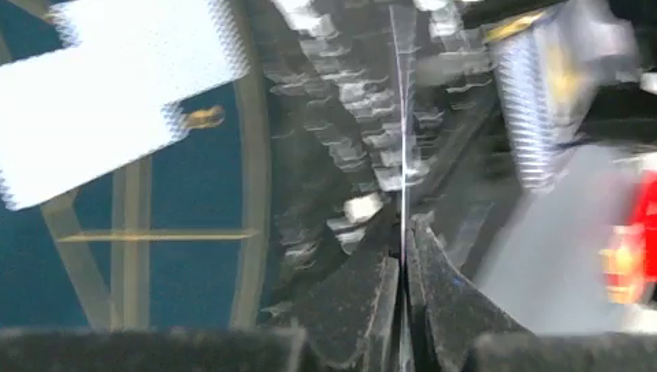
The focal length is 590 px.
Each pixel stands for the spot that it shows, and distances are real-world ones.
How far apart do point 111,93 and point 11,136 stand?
0.041 meters

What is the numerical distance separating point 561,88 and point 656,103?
4.3 centimetres

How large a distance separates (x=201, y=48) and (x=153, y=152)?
54 millimetres

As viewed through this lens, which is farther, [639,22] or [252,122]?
[252,122]

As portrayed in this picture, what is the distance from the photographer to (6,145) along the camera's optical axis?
245mm

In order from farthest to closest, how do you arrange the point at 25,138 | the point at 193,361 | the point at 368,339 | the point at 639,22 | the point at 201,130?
the point at 201,130 → the point at 25,138 → the point at 639,22 → the point at 368,339 → the point at 193,361

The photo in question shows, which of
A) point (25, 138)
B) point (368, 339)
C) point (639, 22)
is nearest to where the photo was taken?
point (368, 339)

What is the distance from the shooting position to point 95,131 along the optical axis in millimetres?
264

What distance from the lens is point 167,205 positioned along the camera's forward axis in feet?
0.955

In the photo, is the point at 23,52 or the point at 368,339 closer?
the point at 368,339

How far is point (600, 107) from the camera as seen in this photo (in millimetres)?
256

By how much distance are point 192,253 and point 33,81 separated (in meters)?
0.106

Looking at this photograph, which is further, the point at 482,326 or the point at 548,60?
the point at 548,60

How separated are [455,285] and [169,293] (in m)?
0.229

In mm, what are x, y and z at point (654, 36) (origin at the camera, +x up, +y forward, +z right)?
(61, 223, 134)

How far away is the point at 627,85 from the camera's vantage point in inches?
9.85

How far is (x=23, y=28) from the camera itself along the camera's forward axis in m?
0.239

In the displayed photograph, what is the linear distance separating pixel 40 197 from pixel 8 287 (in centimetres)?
3.8

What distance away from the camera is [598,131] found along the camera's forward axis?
0.263 m

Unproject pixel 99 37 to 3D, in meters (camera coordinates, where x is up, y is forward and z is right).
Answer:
(0.062, 0.257, -0.094)

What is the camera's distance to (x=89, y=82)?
258 millimetres

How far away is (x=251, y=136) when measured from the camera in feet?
1.026

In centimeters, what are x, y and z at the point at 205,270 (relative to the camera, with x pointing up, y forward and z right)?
(-4.2, 31.0, -6.0)
